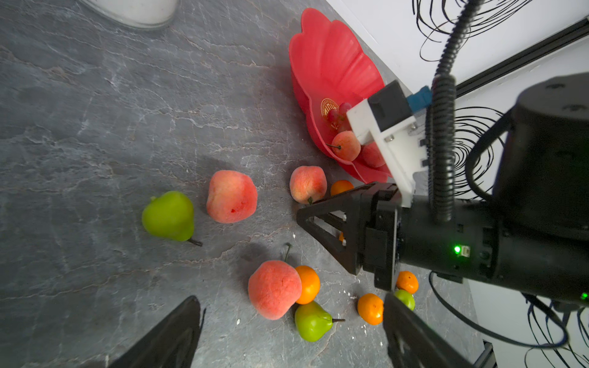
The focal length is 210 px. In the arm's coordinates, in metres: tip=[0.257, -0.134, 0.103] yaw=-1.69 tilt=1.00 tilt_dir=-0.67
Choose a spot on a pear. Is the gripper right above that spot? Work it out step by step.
Pear: pixel (310, 321)
Spot straight below the gripper: (212, 288)
Error right in the image ~ 0.083 m
Error up in the image ~ -0.029 m
Image right, in the arm's axes = (cos(yaw), sin(yaw)) = (cos(-1.69), sin(-1.69)) = (-0.119, -0.993)
Image up, in the arm's axes = (-sin(yaw), cos(yaw)) = (0.993, -0.119)
Move = error right * image right + error up * image up = 0.083 * (-0.119, -0.993) + (-0.029) * (0.993, -0.119) = (-0.039, -0.079) m
Goal = tip + move = (0.257, -0.134) + (-0.039, -0.079) = (0.218, -0.213) m
Length of the move = sqrt((-0.039)**2 + (-0.079)**2) = 0.088 m
Lined up (within 0.02 m)? 0.088 >= 0.02, so no
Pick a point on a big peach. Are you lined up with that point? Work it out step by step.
Big peach: pixel (274, 288)
Spot straight below the gripper: (212, 288)
Error right in the image ~ 0.034 m
Error up in the image ~ 0.000 m
Image right, in the arm's axes = (cos(yaw), sin(yaw)) = (cos(-1.69), sin(-1.69)) = (-0.119, -0.993)
Image up, in the arm's axes = (-sin(yaw), cos(yaw)) = (0.993, -0.119)
Move = error right * image right + error up * image up = 0.034 * (-0.119, -0.993) + 0.000 * (0.993, -0.119) = (-0.004, -0.034) m
Goal = tip + move = (0.257, -0.134) + (-0.004, -0.034) = (0.253, -0.168) m
Length of the move = sqrt((-0.004)**2 + (-0.034)**2) = 0.034 m
Lined up (within 0.02 m)? 0.034 >= 0.02, so no
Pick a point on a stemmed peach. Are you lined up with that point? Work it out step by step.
Stemmed peach: pixel (346, 145)
Spot straight below the gripper: (212, 288)
Error right in the image ~ 0.152 m
Error up in the image ~ 0.162 m
Image right, in the arm's axes = (cos(yaw), sin(yaw)) = (cos(-1.69), sin(-1.69)) = (-0.119, -0.993)
Image up, in the arm's axes = (-sin(yaw), cos(yaw)) = (0.993, -0.119)
Move = error right * image right + error up * image up = 0.152 * (-0.119, -0.993) + 0.162 * (0.993, -0.119) = (0.143, -0.170) m
Goal = tip + move = (0.257, -0.134) + (0.143, -0.170) = (0.400, -0.304) m
Length of the move = sqrt(0.143**2 + (-0.170)**2) = 0.222 m
Lined up (within 0.02 m)? 0.222 >= 0.02, so no
